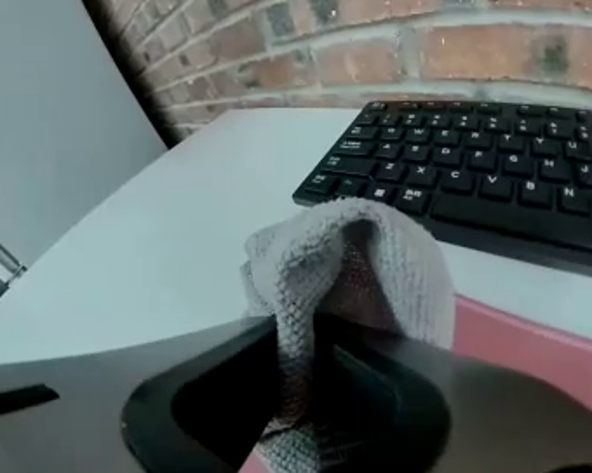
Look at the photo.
**Question:** How much greater is the camera distance to point (423, 157) than to point (491, 174)?
[A] 2.5 cm [B] 1.3 cm
**Answer:** A

**Question:** What's the distance to point (401, 350) from the camera position?
[A] 16.2 cm [B] 34.2 cm [C] 7.6 cm
**Answer:** C

**Question:** How far off is point (347, 16) from whoever took this picture?
[A] 11.3 cm [B] 18.8 cm [C] 6.8 cm
**Answer:** B

**Question:** What distance is point (248, 134) from the camera at?
[A] 215.7 cm [B] 30.9 cm [C] 112.8 cm [D] 59.0 cm
**Answer:** B

**Question:** Distance of point (204, 230) relative to point (491, 174)?
[A] 19.7 cm [B] 13.1 cm
**Answer:** A

**Question:** How far does the camera sit from point (204, 230)?
[A] 2.4 cm [B] 10.0 cm [C] 4.9 cm [D] 20.3 cm
**Answer:** D

